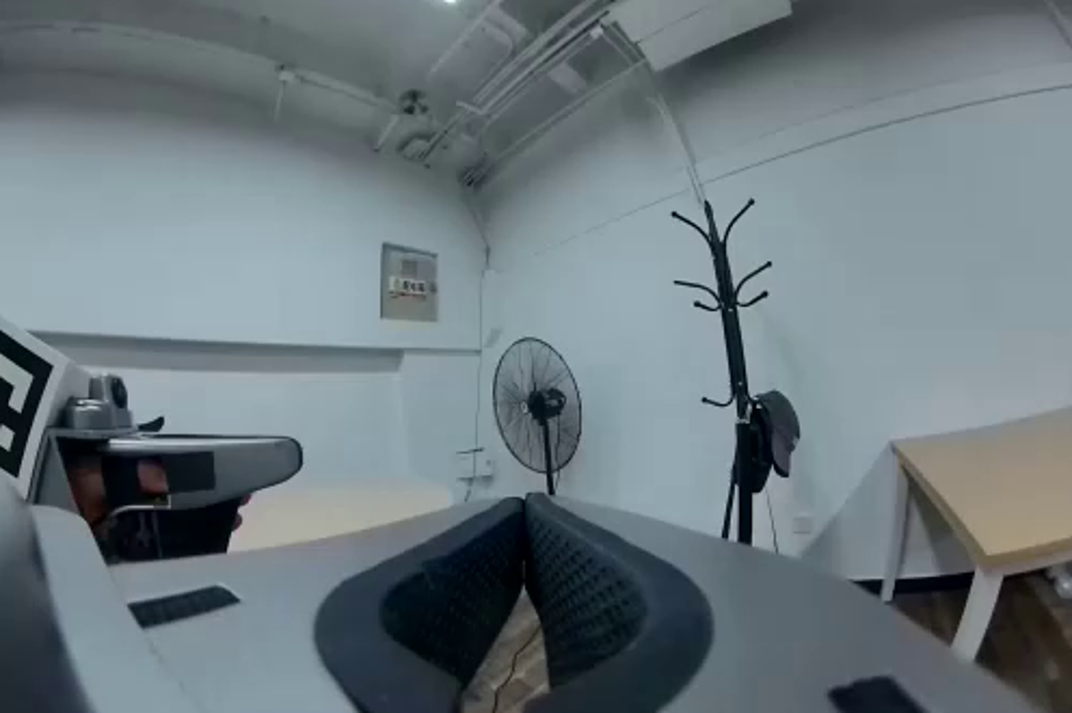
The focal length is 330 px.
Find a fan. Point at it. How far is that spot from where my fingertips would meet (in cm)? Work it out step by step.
Where the fingertips would meet: pixel (502, 486), depth ≈ 10.7 cm
Fan: pixel (539, 409), depth ≈ 192.9 cm
Forward = object depth − fingertip depth = 192.9 − 10.7 = 182.2 cm
Right of the fingertips ≈ 10.7 cm
Down from the fingertips ≈ 40.7 cm
Distance = √(forward² + right² + down²) = √(182.2² + 10.7² + 40.7²) = 187.0 cm
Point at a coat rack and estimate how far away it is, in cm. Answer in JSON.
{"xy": [748, 469], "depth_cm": 94.1}
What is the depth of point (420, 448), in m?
2.285
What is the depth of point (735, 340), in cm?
102.6
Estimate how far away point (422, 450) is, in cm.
229.4
